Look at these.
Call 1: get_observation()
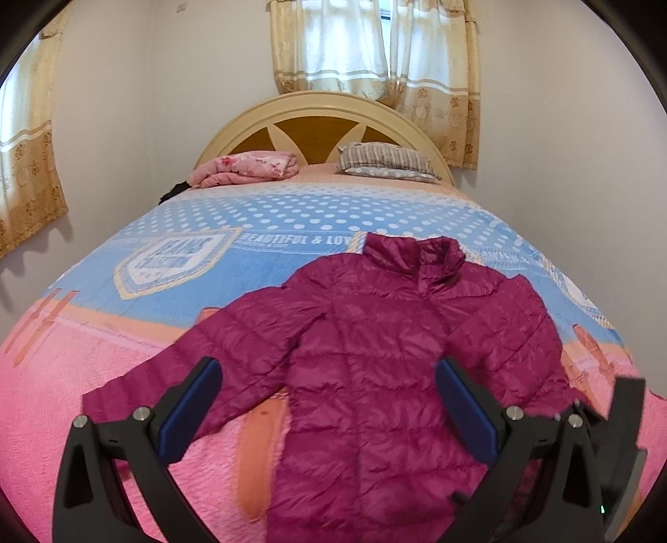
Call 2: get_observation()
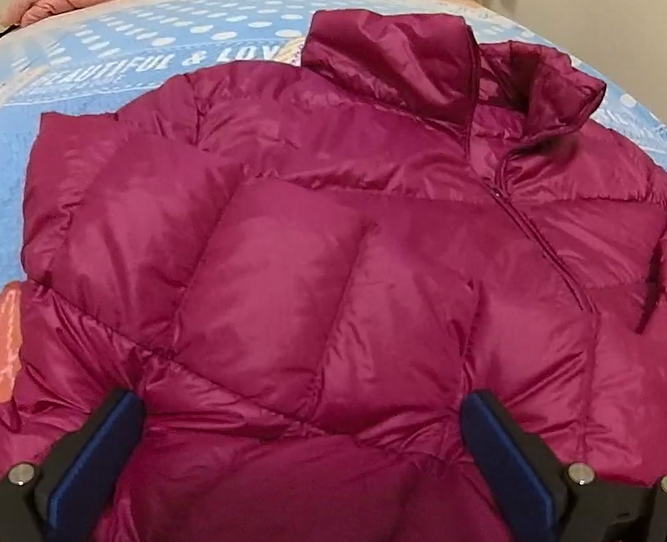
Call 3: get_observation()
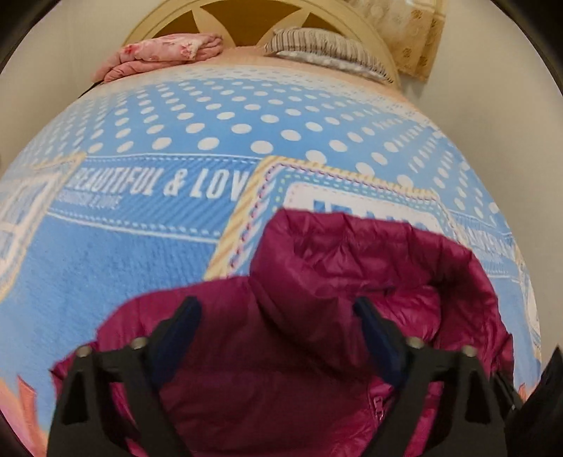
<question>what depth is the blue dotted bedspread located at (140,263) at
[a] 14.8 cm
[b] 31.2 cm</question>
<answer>a</answer>
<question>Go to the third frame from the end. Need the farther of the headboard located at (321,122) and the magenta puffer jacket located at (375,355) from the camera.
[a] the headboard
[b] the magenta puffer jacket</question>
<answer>a</answer>
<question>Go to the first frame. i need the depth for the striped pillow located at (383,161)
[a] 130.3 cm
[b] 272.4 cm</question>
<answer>a</answer>
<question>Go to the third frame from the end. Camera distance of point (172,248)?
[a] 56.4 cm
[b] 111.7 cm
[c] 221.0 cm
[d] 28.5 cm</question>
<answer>a</answer>
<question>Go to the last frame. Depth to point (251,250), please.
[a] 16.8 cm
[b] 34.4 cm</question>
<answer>a</answer>
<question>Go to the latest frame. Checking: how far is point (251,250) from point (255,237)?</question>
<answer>1.3 cm</answer>
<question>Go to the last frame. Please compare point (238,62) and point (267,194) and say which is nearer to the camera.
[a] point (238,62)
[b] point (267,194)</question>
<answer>b</answer>
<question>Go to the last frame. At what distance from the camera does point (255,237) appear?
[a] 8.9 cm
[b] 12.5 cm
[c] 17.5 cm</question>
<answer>c</answer>
